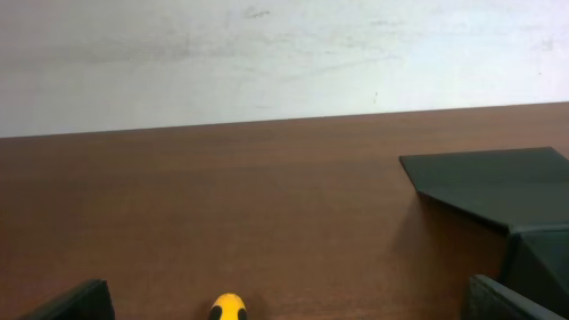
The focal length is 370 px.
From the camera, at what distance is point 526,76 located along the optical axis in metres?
0.599

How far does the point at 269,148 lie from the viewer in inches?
21.09

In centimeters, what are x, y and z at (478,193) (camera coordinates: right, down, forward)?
(21.2, 3.6, 39.8)

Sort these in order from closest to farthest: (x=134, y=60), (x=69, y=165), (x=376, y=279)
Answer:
(x=376, y=279) < (x=69, y=165) < (x=134, y=60)

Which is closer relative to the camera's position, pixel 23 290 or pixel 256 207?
pixel 23 290

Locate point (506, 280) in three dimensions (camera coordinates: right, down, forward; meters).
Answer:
(0.159, 0.086, 0.259)

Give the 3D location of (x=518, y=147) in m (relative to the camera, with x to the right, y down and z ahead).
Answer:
(0.320, -0.017, 0.498)

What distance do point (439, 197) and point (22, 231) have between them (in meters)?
0.451

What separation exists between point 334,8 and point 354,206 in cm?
30.5

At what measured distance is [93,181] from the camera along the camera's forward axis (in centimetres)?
48.2

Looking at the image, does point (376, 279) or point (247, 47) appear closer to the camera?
point (376, 279)

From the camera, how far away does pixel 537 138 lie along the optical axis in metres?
0.518

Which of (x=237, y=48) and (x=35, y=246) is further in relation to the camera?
(x=237, y=48)

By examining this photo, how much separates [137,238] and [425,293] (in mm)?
280

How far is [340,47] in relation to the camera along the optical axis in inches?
22.40

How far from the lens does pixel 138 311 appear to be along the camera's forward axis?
298 mm

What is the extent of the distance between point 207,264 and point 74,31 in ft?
1.389

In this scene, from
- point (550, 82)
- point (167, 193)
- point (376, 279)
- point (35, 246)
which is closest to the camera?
point (376, 279)

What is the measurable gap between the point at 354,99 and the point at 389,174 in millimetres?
194

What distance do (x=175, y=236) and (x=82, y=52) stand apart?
1.170 feet

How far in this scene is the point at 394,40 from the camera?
0.567 meters

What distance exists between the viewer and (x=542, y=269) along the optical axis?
0.222m

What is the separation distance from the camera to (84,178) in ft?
1.613
